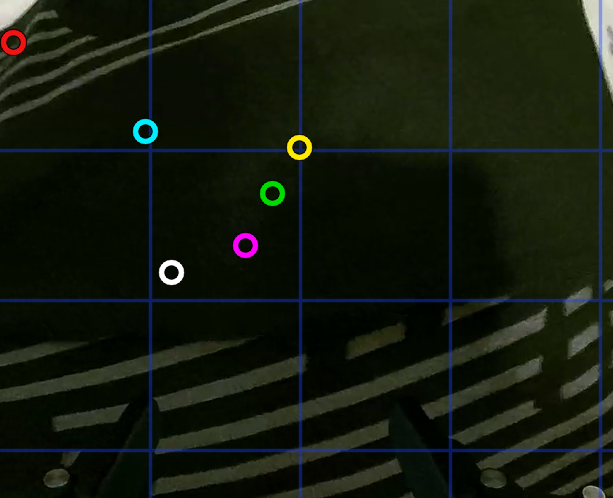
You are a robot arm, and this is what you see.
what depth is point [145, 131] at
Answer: approximately 15.3 cm
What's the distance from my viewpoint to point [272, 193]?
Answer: approximately 14.5 cm
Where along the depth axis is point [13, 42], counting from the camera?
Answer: approximately 18.1 cm
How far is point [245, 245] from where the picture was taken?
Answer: approximately 14.2 cm
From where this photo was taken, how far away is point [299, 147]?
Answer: approximately 14.8 cm
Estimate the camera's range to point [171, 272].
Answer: approximately 14.1 cm
